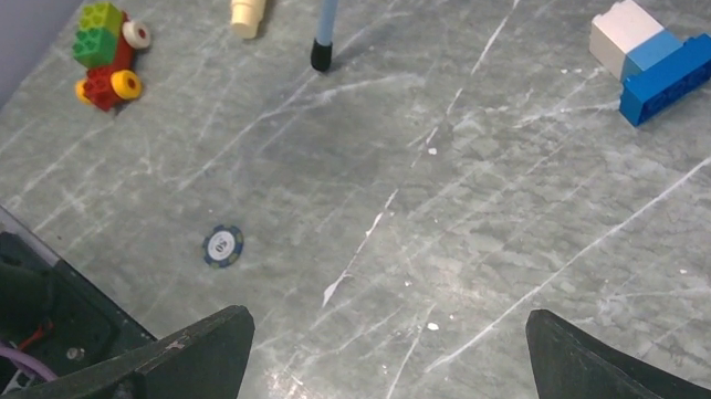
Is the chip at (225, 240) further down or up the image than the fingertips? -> Up.
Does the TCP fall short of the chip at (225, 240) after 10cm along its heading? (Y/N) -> Y.
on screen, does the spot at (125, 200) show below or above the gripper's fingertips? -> Above.
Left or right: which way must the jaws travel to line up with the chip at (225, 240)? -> Left.
